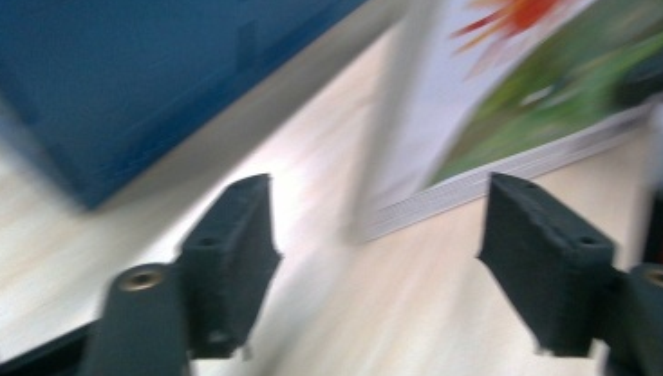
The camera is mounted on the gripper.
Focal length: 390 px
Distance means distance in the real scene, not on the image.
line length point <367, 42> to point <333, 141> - 8.3 cm.
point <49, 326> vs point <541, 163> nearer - Point <49, 326>.
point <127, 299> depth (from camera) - 6.2 cm.
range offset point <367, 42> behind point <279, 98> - 4.0 cm.
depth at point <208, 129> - 17.4 cm.
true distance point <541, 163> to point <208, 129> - 16.5 cm.
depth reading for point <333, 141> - 18.7 cm.
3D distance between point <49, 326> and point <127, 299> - 8.6 cm.
